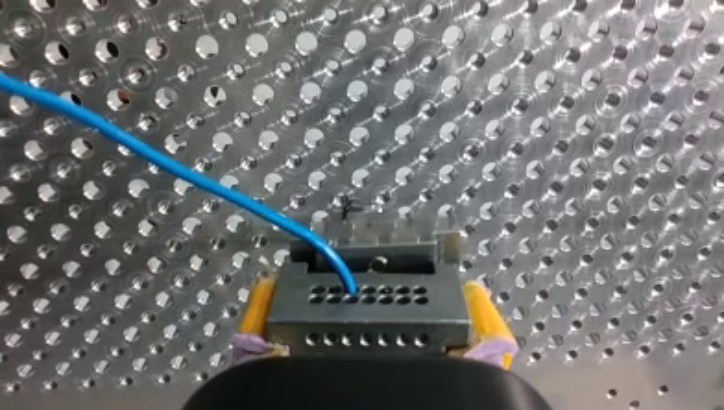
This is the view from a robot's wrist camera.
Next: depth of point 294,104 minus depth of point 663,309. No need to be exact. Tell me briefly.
Estimated -52 mm.
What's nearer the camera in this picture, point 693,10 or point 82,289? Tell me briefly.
Point 693,10, I think.
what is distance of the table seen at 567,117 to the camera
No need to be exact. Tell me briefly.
I'd estimate 245 mm.
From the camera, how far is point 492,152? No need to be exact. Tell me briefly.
Somewhere near 251 mm.
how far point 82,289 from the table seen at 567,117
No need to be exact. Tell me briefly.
They're about 242 mm apart.
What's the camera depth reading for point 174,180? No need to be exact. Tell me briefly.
Close to 250 mm.
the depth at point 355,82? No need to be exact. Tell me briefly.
Maybe 235 mm.
